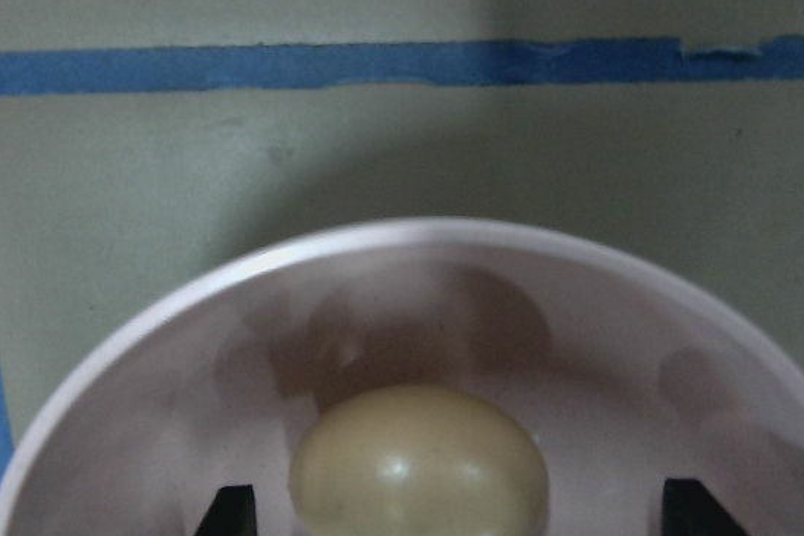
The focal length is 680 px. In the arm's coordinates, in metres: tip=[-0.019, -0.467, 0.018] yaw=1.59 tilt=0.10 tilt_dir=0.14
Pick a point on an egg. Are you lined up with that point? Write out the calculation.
Egg: at (418, 483)
Where the gripper would land: (454, 502)
Gap right in the image ≈ -0.009 m
Gap up in the image ≈ 0.015 m
Image right, in the arm's axes = (cos(yaw), sin(yaw)) = (cos(1.59), sin(1.59)) = (-0.019, 1.000)
Image up, in the arm's axes = (-sin(yaw), cos(yaw)) = (-1.000, -0.019)
Move = gap right × image right + gap up × image up = -0.009 × (-0.019, 1.000) + 0.015 × (-1.000, -0.019) = (-0.015, -0.009) m
Target = tip + move = (-0.019, -0.467) + (-0.015, -0.009) = (-0.034, -0.476) m
Distance to move = √((-0.015)² + (-0.009)²) = 0.017 m
Lined up (within 0.02 m)? 0.017 < 0.02, so yes
